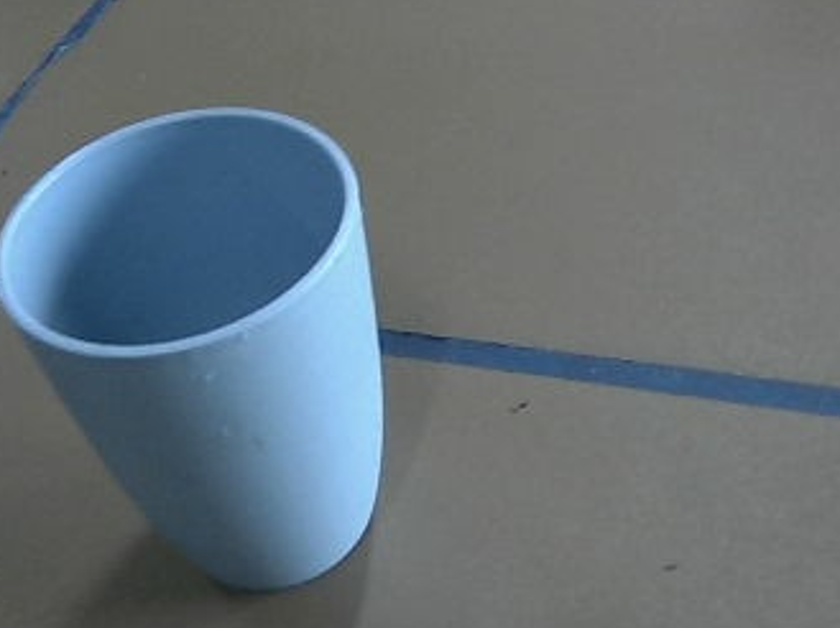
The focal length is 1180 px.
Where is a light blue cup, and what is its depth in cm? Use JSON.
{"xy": [185, 266], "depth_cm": 29.4}
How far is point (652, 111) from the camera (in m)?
0.427
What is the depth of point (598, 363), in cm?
34.6
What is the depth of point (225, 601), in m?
0.305
